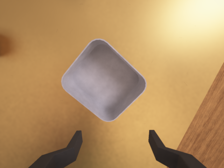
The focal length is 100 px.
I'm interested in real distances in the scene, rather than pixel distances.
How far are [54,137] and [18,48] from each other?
277 mm

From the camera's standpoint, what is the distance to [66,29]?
10.25 inches

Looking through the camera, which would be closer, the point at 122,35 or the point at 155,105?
the point at 122,35

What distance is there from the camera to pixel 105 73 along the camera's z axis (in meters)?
0.281

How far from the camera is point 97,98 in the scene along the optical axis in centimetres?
29.8

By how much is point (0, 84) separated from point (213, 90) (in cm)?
156.6

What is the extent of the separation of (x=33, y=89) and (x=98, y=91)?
18.6 centimetres

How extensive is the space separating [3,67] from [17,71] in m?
0.039

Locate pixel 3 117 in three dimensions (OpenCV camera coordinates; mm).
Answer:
(-331, 103, 319)

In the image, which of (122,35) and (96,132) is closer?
(122,35)

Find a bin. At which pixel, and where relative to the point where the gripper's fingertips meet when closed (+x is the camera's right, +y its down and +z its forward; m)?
(103, 81), offset (-0.026, -0.067, 0.167)

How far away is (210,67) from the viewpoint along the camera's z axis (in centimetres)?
27.8

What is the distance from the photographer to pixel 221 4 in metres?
0.244

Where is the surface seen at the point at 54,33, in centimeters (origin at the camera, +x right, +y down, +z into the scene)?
(-14.4, -12.8, 26.2)

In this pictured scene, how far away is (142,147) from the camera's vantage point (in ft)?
1.109

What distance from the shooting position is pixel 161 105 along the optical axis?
304mm

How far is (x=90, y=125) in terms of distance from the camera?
1.057ft
